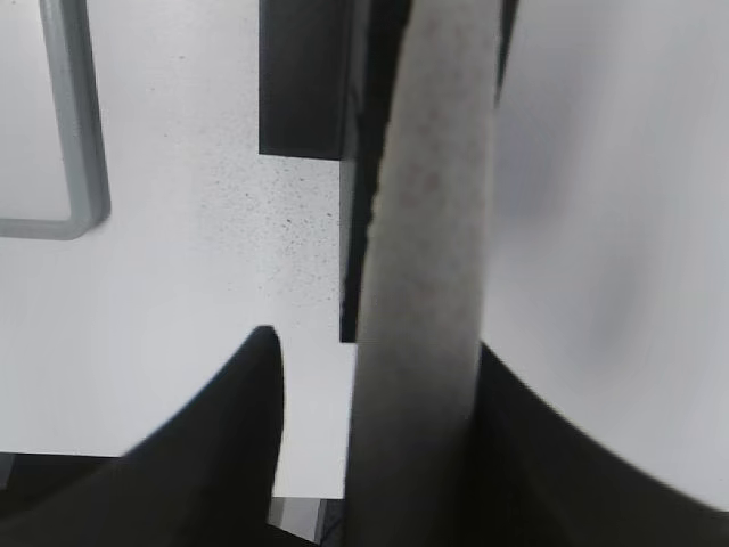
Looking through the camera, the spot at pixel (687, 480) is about 0.30 meters away.
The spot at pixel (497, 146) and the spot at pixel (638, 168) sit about 0.06 meters from each other.
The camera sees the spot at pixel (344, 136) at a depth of 0.19 meters.
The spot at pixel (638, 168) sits 0.21 meters from the camera.
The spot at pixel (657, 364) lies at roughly 0.26 meters from the camera.
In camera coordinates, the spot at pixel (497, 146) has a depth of 0.21 meters.
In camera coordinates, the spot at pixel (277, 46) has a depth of 0.18 meters.
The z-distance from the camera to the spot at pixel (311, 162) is 0.21 meters.
